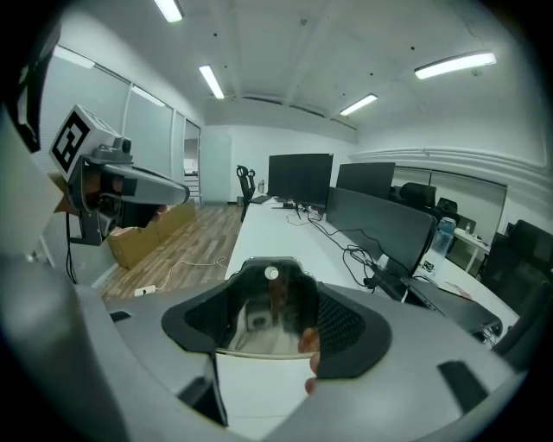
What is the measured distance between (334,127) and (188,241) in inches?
202.64

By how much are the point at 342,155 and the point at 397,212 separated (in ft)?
14.778

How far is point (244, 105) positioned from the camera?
10.427 feet

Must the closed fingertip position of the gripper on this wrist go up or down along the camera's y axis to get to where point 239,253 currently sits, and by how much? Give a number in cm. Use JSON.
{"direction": "down", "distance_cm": 8.1}

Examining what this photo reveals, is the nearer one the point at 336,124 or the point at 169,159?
the point at 169,159

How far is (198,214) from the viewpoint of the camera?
3057mm

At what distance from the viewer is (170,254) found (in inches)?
58.20

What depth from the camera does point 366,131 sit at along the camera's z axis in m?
3.220

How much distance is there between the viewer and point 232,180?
3.885 meters

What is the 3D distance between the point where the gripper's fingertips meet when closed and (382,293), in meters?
0.438

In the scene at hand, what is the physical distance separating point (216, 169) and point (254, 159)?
1217 millimetres

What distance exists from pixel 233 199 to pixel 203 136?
2225 mm

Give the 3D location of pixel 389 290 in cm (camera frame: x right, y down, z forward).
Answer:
(34.8, 22.1, 29.7)

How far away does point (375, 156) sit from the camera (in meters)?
2.961

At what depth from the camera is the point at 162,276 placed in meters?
1.102

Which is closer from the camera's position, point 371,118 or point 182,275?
point 182,275

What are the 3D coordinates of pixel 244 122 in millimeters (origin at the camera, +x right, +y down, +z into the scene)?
(-971, -2960, 3352)

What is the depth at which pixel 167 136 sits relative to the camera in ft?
5.982

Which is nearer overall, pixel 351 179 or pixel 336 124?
pixel 351 179

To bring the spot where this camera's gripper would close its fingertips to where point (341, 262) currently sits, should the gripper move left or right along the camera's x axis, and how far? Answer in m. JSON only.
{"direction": "right", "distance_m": 0.267}

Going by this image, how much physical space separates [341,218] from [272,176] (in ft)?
2.329

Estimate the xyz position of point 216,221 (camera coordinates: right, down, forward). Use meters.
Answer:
(-1.373, 0.047, 2.793)

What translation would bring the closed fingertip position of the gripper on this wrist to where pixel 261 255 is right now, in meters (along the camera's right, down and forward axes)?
(-0.054, 0.087, 0.389)

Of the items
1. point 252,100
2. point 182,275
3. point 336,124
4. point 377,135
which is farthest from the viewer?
point 336,124

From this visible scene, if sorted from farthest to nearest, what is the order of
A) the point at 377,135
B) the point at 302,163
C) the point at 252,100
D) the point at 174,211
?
the point at 252,100 > the point at 377,135 > the point at 174,211 > the point at 302,163

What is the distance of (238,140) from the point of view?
350.9 cm

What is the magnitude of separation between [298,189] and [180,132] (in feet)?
10.188
